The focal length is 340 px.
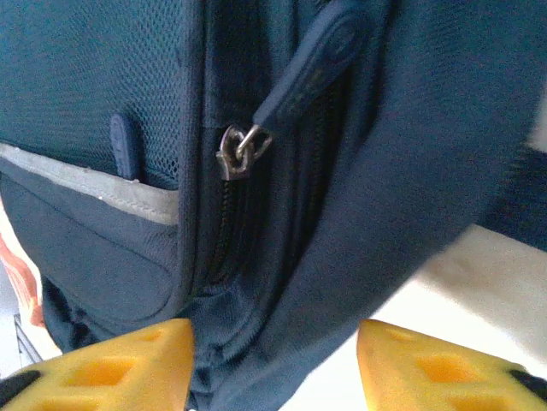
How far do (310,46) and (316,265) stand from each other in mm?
48

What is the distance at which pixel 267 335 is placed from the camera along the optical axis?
0.319 ft

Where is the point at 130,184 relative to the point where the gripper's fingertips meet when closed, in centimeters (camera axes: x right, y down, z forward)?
(-4.2, -4.2, 0.3)

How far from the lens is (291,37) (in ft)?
0.249

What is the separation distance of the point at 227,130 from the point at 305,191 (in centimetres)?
2.5

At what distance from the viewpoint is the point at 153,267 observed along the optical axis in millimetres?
106

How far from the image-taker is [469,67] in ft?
0.229

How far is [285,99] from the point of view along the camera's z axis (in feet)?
0.229

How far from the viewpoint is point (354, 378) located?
130mm

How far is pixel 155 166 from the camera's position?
91 mm

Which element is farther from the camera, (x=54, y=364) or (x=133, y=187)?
(x=133, y=187)

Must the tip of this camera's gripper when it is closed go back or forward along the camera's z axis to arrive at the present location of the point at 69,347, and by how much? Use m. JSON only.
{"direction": "forward", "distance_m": 0.092}

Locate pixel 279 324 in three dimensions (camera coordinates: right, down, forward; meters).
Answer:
(0.002, 0.032, 0.093)

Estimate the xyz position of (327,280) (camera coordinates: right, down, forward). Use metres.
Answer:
(0.013, 0.017, 0.082)

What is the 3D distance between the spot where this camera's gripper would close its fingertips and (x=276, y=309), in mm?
7

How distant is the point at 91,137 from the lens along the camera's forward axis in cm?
11.4

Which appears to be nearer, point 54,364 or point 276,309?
point 54,364

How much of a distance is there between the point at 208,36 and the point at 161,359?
69 millimetres

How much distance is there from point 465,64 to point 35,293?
493mm

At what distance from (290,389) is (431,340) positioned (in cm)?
7.0

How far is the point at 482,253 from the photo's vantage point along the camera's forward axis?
95mm

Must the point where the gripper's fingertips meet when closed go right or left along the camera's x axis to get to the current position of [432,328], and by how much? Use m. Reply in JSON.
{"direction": "right", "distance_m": 0.050}

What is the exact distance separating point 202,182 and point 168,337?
0.037 m

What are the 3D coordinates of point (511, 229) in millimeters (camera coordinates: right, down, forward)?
(63, 5, 88)

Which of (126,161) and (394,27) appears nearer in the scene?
(394,27)
